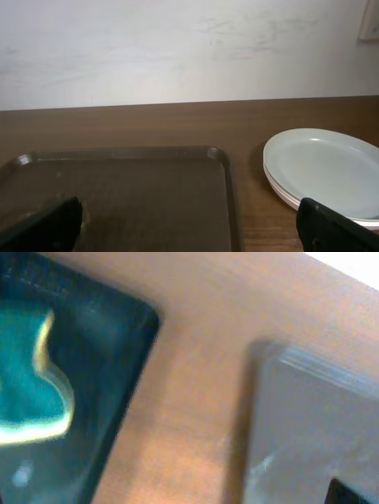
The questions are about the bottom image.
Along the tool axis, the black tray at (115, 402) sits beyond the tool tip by 21 cm.
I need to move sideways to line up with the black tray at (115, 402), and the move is 5 cm left.
